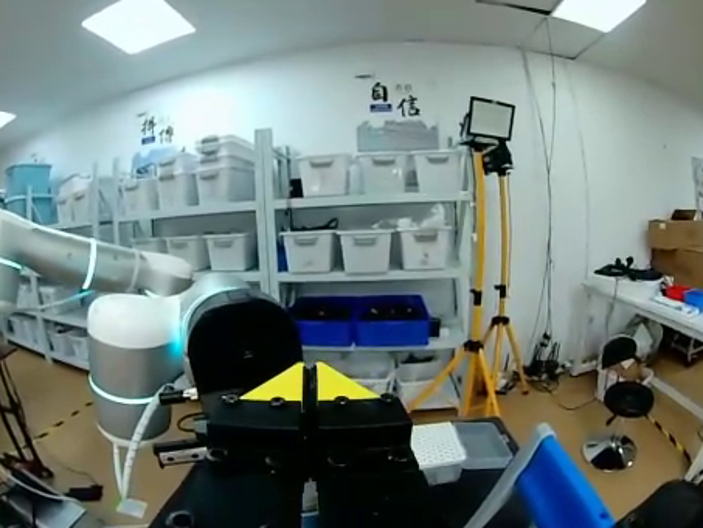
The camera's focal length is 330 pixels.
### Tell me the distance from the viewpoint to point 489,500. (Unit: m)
0.30 m

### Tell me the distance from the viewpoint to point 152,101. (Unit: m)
2.26 m

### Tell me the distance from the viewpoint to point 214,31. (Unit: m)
1.72 m

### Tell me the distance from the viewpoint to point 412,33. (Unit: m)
1.98 m

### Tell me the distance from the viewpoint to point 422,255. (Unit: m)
1.73 m

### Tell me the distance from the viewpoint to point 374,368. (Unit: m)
2.04 m

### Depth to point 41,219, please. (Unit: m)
2.12 m

